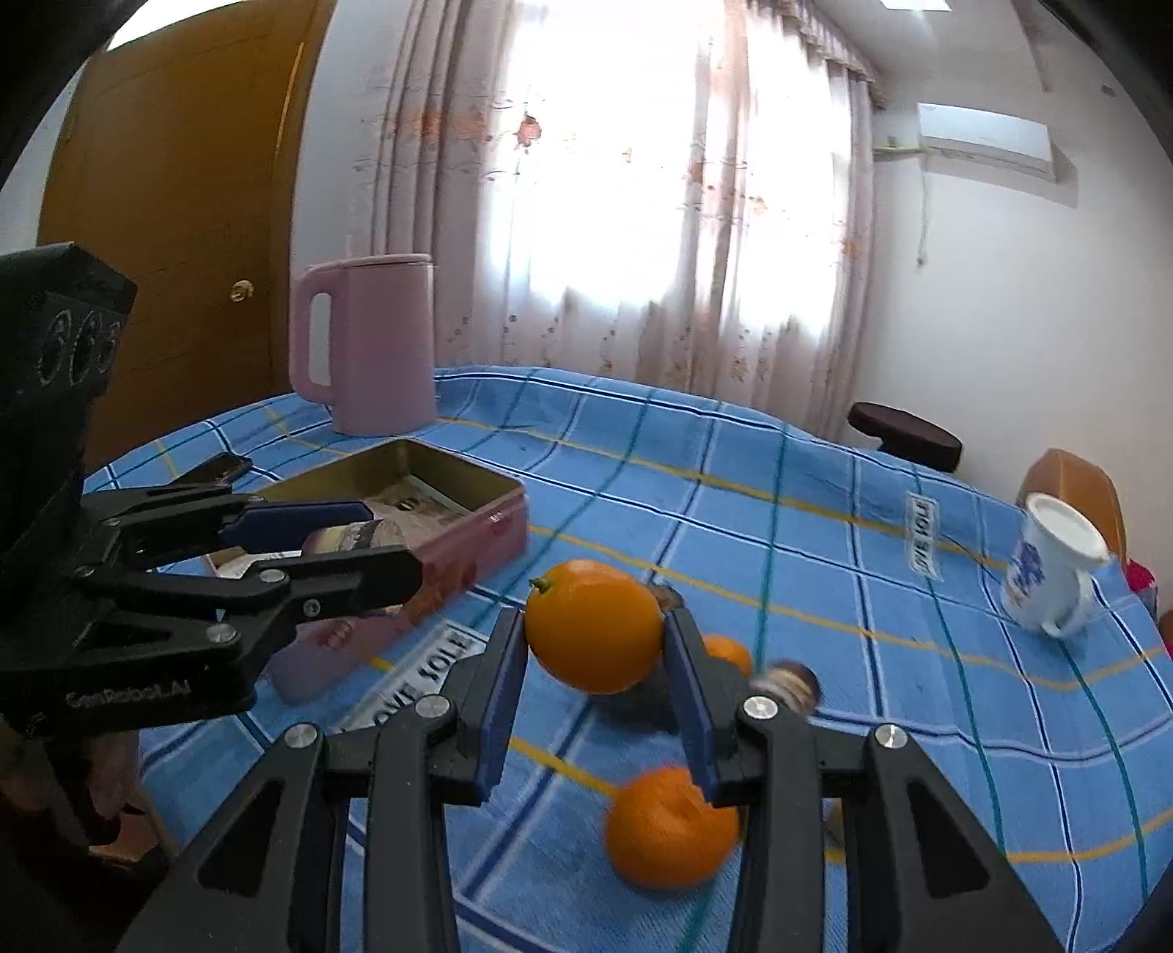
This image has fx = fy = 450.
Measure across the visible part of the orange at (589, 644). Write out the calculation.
Real size ≈ 3.4 cm
Edge pixels: (580, 690), (606, 565)
Size in pixels = sqrt((606 - 580)^2 + (690 - 565)^2) = 128 px
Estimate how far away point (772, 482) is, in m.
0.410
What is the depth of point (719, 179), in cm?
121.4
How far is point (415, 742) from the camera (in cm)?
6.6
